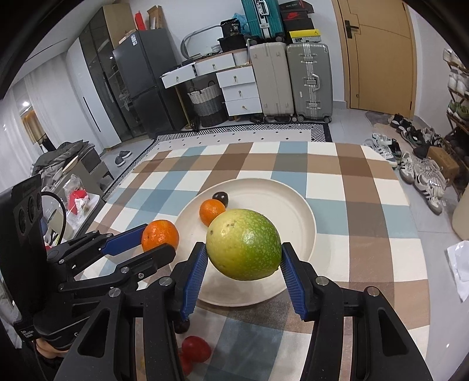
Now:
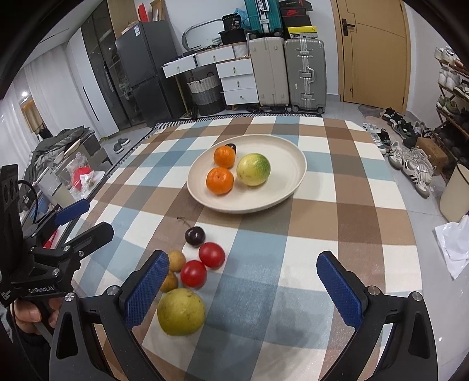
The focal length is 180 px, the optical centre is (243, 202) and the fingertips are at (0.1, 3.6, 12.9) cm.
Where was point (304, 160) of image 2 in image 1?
[312, 219]
